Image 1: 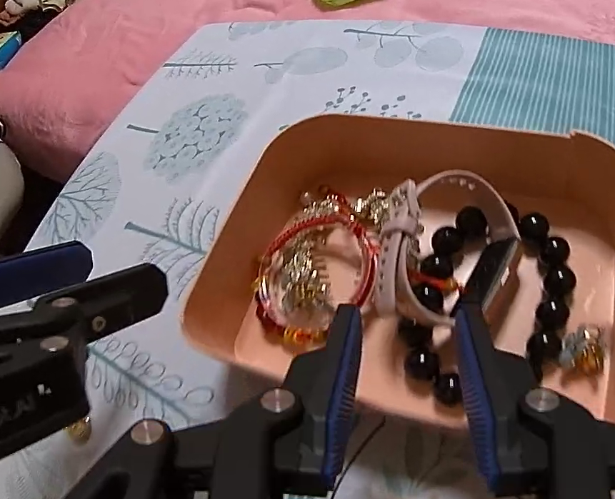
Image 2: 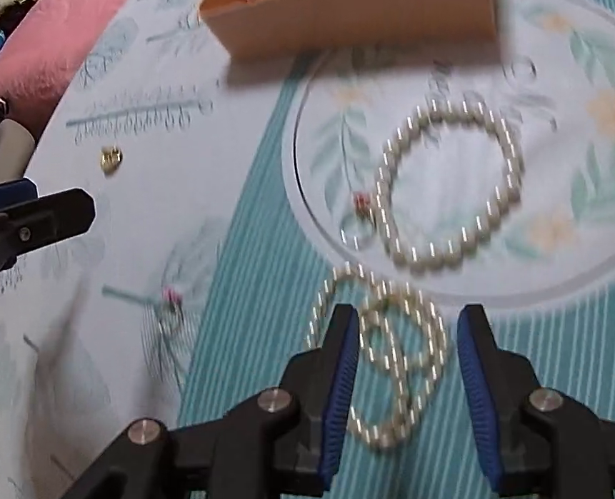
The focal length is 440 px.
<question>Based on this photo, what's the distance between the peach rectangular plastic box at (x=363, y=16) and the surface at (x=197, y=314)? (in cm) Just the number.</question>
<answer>17.7</answer>
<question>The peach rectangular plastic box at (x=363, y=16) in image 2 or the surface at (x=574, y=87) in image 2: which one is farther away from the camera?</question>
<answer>peach rectangular plastic box at (x=363, y=16) in image 2</answer>
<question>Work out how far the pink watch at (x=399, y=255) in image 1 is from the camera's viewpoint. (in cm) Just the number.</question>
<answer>15.9</answer>
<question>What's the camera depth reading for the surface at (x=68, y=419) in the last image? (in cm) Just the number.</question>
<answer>23.1</answer>
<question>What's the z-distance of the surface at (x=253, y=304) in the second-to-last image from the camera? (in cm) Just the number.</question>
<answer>22.0</answer>
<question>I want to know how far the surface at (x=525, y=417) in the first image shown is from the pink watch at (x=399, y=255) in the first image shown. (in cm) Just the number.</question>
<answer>9.5</answer>
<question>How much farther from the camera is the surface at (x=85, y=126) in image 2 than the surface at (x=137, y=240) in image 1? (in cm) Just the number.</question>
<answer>5.9</answer>
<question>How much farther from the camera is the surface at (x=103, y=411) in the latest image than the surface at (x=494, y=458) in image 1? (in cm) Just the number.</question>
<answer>15.5</answer>
